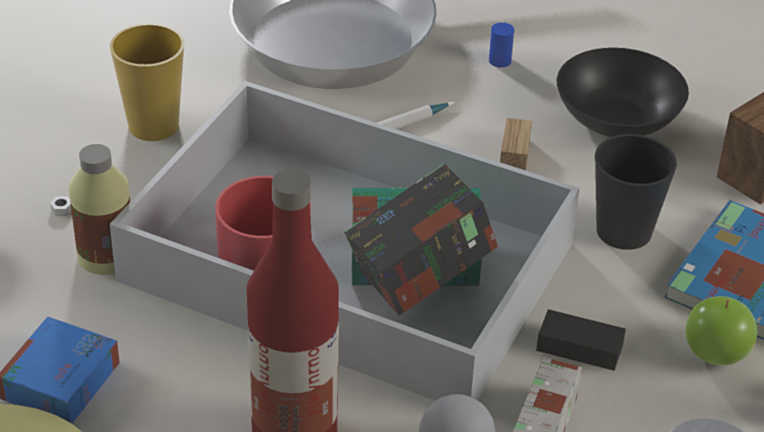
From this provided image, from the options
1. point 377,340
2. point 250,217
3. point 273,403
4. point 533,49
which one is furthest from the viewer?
point 533,49

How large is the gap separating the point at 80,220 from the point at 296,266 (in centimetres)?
35.9

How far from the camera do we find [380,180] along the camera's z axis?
1.751 metres

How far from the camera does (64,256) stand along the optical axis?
1.659 metres

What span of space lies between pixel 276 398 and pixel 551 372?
0.858ft

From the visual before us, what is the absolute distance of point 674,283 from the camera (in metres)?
1.625

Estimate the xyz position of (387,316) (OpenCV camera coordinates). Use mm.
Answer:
(6, 97, 1602)

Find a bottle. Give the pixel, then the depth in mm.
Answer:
[96, 207], 1582 mm

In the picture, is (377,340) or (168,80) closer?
(377,340)

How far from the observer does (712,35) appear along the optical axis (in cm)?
197.9

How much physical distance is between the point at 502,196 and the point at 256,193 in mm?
252

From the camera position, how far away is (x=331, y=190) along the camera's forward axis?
174.2cm

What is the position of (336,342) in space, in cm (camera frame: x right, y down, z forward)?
(-3.8, 10.6, 139.0)

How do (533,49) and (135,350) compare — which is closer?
(135,350)

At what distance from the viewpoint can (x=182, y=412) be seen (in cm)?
150.6

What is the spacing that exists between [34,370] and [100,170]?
20.2cm

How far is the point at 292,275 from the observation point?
4.339 feet

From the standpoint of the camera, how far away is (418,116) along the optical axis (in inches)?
71.99

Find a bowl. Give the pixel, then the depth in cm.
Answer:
(622, 91), 187.9 cm
